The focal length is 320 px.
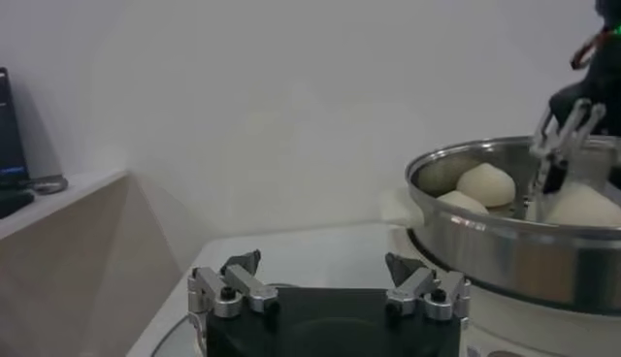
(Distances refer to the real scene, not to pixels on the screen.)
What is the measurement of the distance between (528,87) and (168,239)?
35.16 inches

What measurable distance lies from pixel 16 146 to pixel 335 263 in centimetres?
76.1

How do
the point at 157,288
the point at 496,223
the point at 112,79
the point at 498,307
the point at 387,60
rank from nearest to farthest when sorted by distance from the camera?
the point at 496,223
the point at 498,307
the point at 387,60
the point at 112,79
the point at 157,288

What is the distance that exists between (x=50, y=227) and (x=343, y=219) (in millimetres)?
765

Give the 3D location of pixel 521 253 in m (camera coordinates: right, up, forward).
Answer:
(0.165, -0.058, 0.248)

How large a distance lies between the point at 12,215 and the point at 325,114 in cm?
59.0

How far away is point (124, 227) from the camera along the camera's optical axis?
0.81 meters

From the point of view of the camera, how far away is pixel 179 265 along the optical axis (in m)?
0.84

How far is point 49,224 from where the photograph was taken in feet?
2.71

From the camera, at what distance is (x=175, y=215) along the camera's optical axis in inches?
31.34

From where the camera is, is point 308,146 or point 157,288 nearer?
point 308,146

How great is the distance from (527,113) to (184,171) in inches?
30.15

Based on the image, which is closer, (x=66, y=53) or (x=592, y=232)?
(x=592, y=232)

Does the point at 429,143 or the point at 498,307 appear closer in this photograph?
the point at 498,307

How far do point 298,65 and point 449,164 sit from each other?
1.246 ft

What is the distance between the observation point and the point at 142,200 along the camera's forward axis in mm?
789

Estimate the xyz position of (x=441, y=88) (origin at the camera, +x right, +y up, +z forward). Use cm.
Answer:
(27.2, 19.0, 66.4)

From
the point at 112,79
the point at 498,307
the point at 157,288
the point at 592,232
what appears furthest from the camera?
the point at 157,288

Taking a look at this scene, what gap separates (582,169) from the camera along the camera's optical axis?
41.6cm

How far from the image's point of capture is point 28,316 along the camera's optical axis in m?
0.92

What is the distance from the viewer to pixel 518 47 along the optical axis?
61.5 centimetres

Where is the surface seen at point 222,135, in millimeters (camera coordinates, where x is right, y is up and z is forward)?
(-203, 101, 726)

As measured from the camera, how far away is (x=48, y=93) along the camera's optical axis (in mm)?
724
